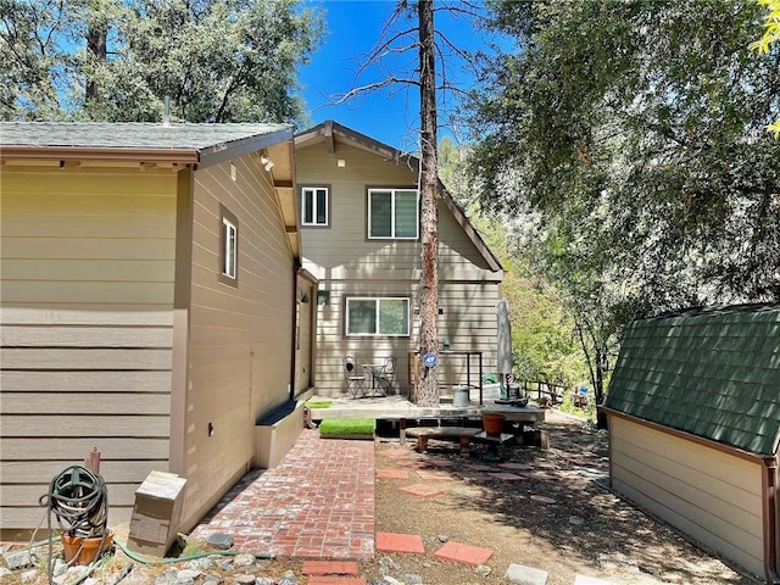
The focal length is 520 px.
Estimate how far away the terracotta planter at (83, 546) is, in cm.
344.1
